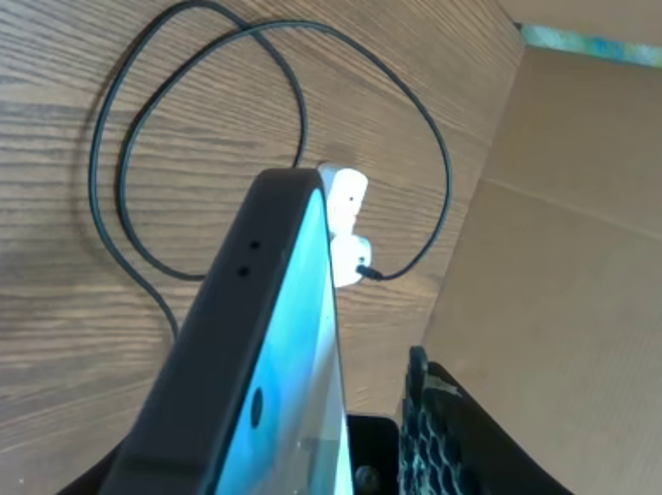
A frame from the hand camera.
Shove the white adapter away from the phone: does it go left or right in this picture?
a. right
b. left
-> a
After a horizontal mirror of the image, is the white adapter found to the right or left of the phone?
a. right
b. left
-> b
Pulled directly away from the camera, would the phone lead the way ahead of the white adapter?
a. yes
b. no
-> b
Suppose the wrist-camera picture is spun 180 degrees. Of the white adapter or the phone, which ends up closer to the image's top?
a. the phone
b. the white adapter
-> a
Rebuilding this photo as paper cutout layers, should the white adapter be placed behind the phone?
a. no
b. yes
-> b
